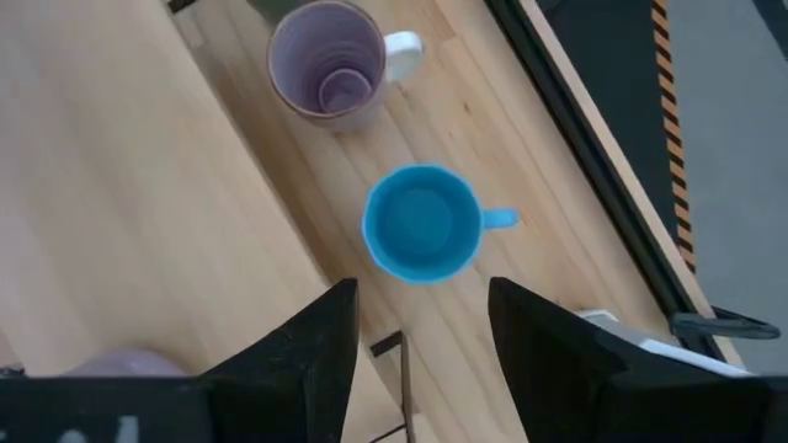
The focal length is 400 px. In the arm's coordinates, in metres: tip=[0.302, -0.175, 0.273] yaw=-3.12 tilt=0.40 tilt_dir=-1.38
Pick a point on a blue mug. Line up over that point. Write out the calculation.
Blue mug: at (425, 222)
Going straight down, the gripper lands at: (423, 253)
Error right in the picture: about 0.002 m
Error up in the picture: about 0.029 m
Picture right, in the arm's axes = (cos(yaw), sin(yaw)) = (cos(-3.12), sin(-3.12)) = (-1.000, -0.022)
Picture up, in the arm's axes = (-sin(yaw), cos(yaw)) = (0.022, -1.000)
Move = error right * picture right + error up * picture up = 0.002 * (-1.000, -0.022) + 0.029 * (0.022, -1.000) = (-0.001, -0.029) m
Target = tip + move = (0.302, -0.175) + (-0.001, -0.029) = (0.301, -0.204) m
Distance to move = sqrt((-0.001)^2 + (-0.029)^2) = 0.029 m
Lined up already (within 0.02 m)? 0.029 >= 0.02, so no
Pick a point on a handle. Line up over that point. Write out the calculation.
Handle: at (499, 217)
Going straight down, the gripper lands at: (423, 253)
Error right in the picture: about 0.057 m
Error up in the picture: about 0.030 m
Picture right, in the arm's axes = (cos(yaw), sin(yaw)) = (cos(-3.12), sin(-3.12)) = (-1.000, -0.022)
Picture up, in the arm's axes = (-sin(yaw), cos(yaw)) = (0.022, -1.000)
Move = error right * picture right + error up * picture up = 0.057 * (-1.000, -0.022) + 0.030 * (0.022, -1.000) = (-0.056, -0.031) m
Target = tip + move = (0.302, -0.175) + (-0.056, -0.031) = (0.246, -0.206) m
Distance to move = sqrt((-0.056)^2 + (-0.031)^2) = 0.064 m
Lined up already (within 0.02 m)? 0.064 >= 0.02, so no
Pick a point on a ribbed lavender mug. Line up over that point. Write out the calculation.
Ribbed lavender mug: at (335, 62)
Going straight down, the gripper lands at: (423, 253)
Error right in the picture: about -0.078 m
Error up in the picture: about 0.171 m
Picture right, in the arm's axes = (cos(yaw), sin(yaw)) = (cos(-3.12), sin(-3.12)) = (-1.000, -0.022)
Picture up, in the arm's axes = (-sin(yaw), cos(yaw)) = (0.022, -1.000)
Move = error right * picture right + error up * picture up = -0.078 * (-1.000, -0.022) + 0.171 * (0.022, -1.000) = (0.082, -0.169) m
Target = tip + move = (0.302, -0.175) + (0.082, -0.169) = (0.384, -0.344) m
Distance to move = sqrt(0.082^2 + (-0.169)^2) = 0.188 m
Lined up already (within 0.02 m)? 0.188 >= 0.02, so no
